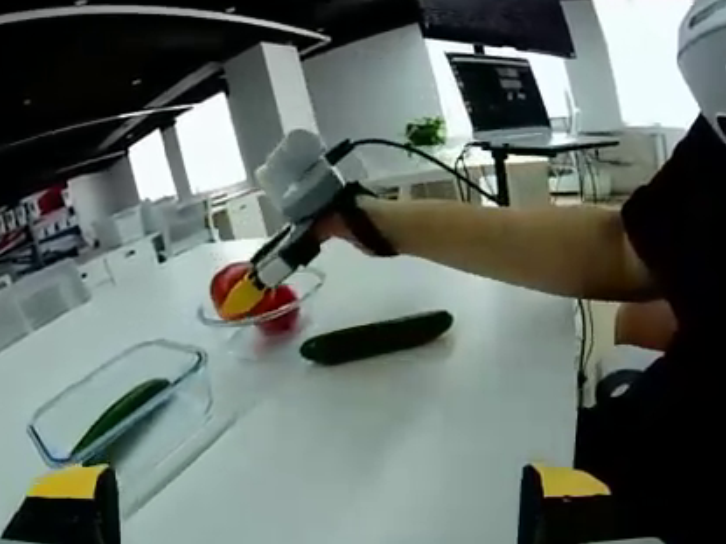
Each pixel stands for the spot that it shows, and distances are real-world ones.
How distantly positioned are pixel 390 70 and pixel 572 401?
4.88 metres

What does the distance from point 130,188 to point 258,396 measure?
21.426ft

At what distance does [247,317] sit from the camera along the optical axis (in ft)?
1.30

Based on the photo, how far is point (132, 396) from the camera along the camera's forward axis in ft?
1.04

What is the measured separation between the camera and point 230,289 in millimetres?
395

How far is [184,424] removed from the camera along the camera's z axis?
32.5 centimetres

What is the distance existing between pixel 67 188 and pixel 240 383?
22.052ft

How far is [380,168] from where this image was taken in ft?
8.86

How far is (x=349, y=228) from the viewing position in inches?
14.32

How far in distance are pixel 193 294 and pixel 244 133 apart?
422.4 cm

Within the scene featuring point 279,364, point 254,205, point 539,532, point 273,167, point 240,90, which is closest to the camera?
point 539,532

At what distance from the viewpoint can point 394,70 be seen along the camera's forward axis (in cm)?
429.3

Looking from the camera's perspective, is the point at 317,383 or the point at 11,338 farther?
the point at 11,338

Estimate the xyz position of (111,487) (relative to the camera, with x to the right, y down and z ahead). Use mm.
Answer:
(-72, 63, 76)

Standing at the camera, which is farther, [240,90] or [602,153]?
[240,90]

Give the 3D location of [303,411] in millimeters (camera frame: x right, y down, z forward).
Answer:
(-53, 130, 323)

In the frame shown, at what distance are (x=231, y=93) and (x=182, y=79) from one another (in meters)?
0.91

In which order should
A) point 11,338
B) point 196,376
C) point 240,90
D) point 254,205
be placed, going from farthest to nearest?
point 240,90
point 254,205
point 11,338
point 196,376

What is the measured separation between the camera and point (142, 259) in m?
2.25

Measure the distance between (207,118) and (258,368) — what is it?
5.57 meters

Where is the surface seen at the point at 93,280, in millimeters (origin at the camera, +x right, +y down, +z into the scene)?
(-1738, 37, 1944)

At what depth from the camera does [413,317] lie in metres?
0.39

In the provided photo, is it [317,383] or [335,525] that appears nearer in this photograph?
[335,525]
